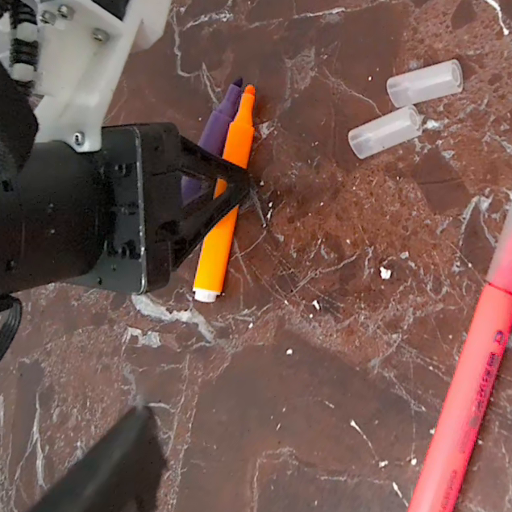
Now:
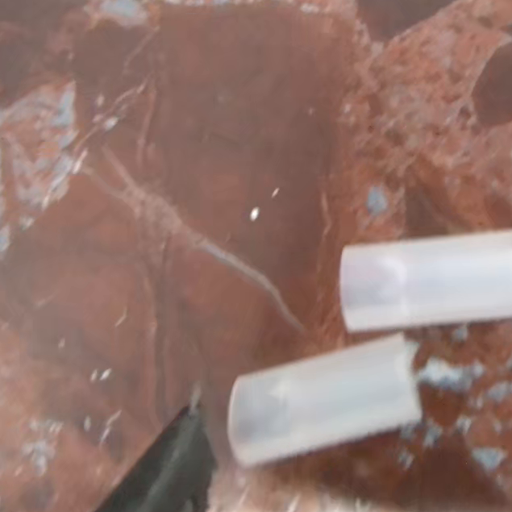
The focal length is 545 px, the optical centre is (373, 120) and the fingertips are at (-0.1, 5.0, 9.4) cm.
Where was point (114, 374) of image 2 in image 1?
[319, 143]
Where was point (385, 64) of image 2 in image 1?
[419, 15]
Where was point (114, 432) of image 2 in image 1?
[317, 163]
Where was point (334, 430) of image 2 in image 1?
[386, 145]
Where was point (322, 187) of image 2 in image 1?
[393, 64]
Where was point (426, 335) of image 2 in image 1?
[426, 112]
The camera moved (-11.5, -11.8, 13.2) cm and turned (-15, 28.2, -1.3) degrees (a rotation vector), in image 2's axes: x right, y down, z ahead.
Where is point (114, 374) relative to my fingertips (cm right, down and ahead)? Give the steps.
In image 1: (319, 143)
Lens distortion: small
With the camera's turn undone = (319, 143) rotated by (15, -28.2, 1.3) degrees = (1, -20)
Parallax in y = -20 - 374 = -394 px
Pixels from centre = -20 - 120 = -140 px
Depth = (focal length * move down - pixels from centre * move ahead) / parallax = (545 * (-11.8) - (-140) * 13.2) / (-394) = (-6431 - (-1848)) / (-394) = -4583 / (-394) = 11.6 cm
Right of the camera: about -5.5 cm
Down from the camera: about 5.1 cm
From the fingertips = (right, down, depth) - fingertips = (-5.5, 5.1, 11.6) - (-0.1, 5.0, 9.4) = (-5.4, 0.1, 2.2) cm
Would the fingertips close on that exact spot? no
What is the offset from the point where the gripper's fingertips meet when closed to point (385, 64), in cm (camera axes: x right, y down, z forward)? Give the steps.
In image 1: (419, 15)
Lens distortion: small
With the camera's turn undone = (419, 15) rotated by (15, -28.2, 1.3) degrees = (131, -167)
Parallax in x = 131 - 385 = -254 px
Pixels from centre = 131 - 373 = -242 px
Depth = (focal length * move right - pixels from centre * move ahead) / parallax = (545 * (-11.5) - (-242) * 13.2) / (-254) = (-6267.5 - (-3194.4)) / (-254) = -3073.1 / (-254) = 12.1 cm
Right of the camera = (x - centre x) * depth / focal length = (385 - 373) * 12.1 / 545 = 0.3 cm
Down from the camera = (y - centre y) * depth / focal length = (64 - 120) * 12.1 / 545 = -1.2 cm
From the fingertips = (right, down, depth) - fingertips = (0.3, -1.2, 12.1) - (-0.1, 5.0, 9.4) = (0.4, -6.2, 2.7) cm
Would the fingertips close on that exact spot? no
